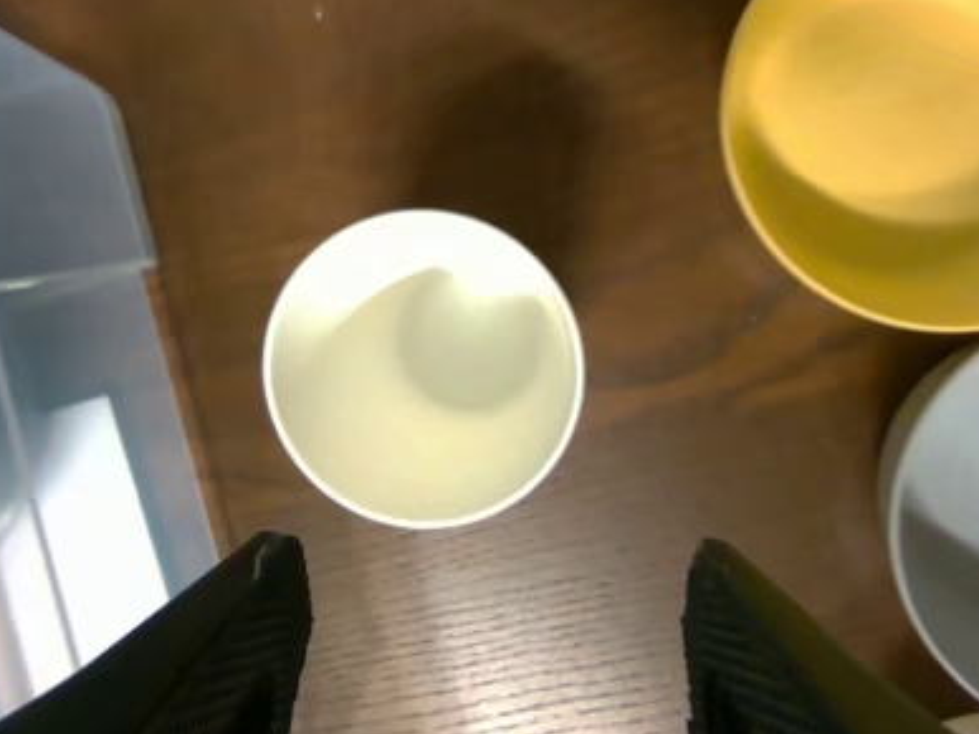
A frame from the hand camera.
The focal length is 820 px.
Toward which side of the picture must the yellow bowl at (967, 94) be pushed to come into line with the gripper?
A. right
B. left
B
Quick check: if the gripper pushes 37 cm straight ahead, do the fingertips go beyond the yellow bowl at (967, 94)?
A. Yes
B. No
A
